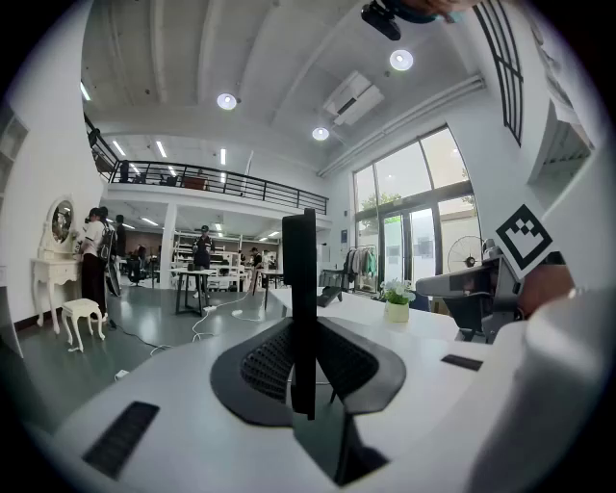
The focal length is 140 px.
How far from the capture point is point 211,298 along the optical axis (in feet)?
9.81

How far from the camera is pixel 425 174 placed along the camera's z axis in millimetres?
2804

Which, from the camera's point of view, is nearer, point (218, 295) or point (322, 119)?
point (218, 295)

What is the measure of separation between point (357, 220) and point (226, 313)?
4497 millimetres

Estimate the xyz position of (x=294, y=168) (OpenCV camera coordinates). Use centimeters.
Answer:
(-39.2, -310.4, 545.2)

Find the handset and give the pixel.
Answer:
(300, 288)

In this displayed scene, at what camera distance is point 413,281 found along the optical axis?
9.940 ft

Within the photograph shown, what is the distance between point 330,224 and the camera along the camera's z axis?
5.53m

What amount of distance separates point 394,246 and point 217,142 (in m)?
6.44

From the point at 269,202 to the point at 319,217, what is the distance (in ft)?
6.21

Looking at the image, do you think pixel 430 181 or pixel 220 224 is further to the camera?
pixel 220 224

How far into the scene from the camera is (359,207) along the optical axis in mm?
4747

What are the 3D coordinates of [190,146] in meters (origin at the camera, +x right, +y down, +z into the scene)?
(-4.823, -4.219, 4.513)

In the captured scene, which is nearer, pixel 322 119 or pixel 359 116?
pixel 359 116

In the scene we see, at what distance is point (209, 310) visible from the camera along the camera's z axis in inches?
87.22

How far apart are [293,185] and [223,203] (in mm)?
2714

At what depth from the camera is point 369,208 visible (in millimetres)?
4336

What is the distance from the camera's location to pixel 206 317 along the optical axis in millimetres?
1932
